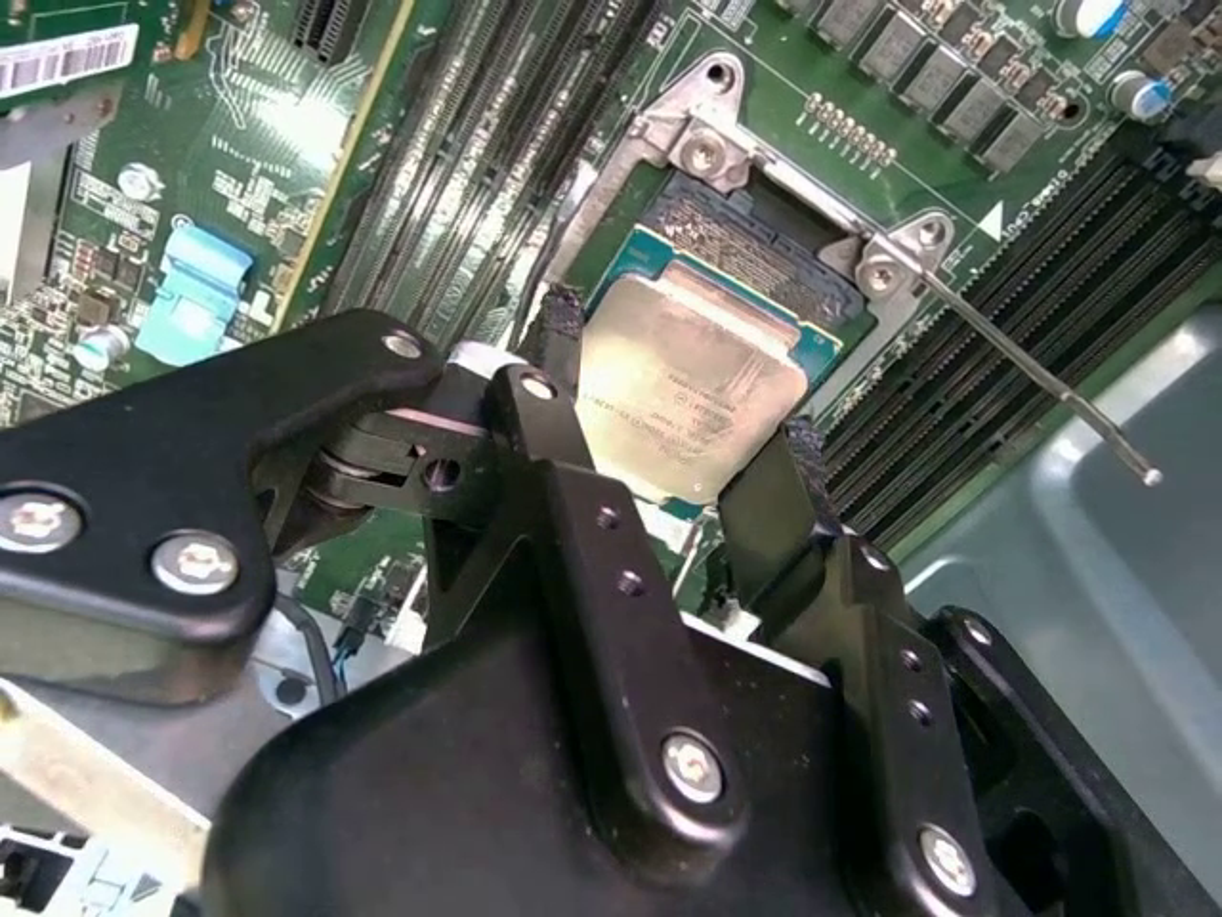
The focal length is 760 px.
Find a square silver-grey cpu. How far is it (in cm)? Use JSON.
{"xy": [703, 398], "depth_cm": 14.5}
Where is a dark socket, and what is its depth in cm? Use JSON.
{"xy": [745, 226], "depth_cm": 15.9}
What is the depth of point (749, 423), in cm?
14.8
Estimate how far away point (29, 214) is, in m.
0.160
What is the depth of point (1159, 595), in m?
0.151
